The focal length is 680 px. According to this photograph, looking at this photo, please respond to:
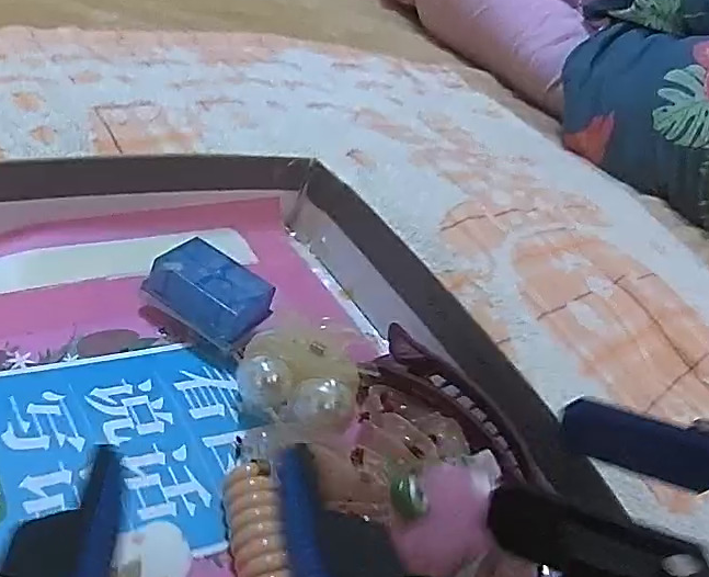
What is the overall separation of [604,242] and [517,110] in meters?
0.300

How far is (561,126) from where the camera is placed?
28.56 inches

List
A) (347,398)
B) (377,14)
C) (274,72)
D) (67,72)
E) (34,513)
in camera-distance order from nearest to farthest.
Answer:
(34,513) → (347,398) → (67,72) → (274,72) → (377,14)

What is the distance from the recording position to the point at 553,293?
0.401 metres

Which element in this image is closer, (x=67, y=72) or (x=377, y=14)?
(x=67, y=72)

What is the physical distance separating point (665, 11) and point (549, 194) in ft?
1.232

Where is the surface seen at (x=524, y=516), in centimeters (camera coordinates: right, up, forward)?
(4.1, -5.1, 14.5)

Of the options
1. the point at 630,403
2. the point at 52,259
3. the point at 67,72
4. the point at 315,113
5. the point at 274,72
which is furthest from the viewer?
the point at 274,72

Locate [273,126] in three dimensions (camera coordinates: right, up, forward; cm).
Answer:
(-4.9, 10.3, 42.1)

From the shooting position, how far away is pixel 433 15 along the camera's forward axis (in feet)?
2.931

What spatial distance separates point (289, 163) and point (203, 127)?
88 mm

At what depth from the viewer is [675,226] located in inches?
25.39

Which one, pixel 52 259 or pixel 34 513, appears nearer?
pixel 34 513

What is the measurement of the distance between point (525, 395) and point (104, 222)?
0.188 metres

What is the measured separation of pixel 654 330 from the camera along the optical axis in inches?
16.67

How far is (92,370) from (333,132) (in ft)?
0.928

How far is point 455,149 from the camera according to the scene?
52.6 centimetres

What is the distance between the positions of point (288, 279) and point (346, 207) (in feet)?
0.147

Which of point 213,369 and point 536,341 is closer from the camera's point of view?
point 213,369

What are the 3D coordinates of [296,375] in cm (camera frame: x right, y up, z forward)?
(-2.0, -3.0, 23.0)

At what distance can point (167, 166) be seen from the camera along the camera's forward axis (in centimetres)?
28.4

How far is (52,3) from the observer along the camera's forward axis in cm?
51.9

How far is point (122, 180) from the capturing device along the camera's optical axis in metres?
0.273
